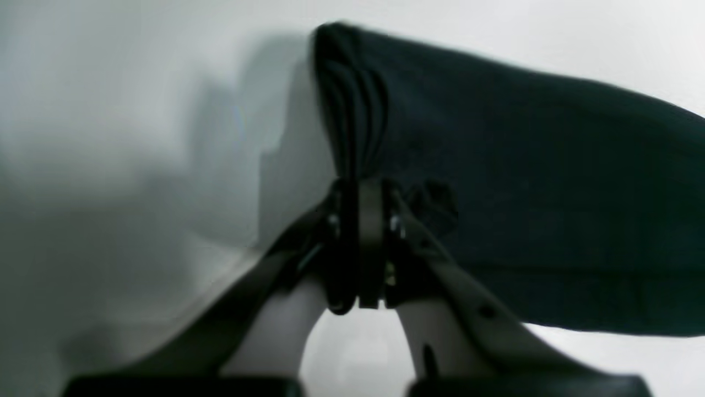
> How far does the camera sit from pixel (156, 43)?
Somewhere near 19.8 centimeters.
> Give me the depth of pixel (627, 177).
It's about 18.4 centimeters away.
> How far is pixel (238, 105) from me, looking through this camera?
I'd say 19.8 centimeters.
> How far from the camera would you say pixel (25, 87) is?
That's 18.6 centimeters.
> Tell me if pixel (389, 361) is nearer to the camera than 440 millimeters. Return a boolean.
true
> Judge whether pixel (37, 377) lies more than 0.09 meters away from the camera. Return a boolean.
true
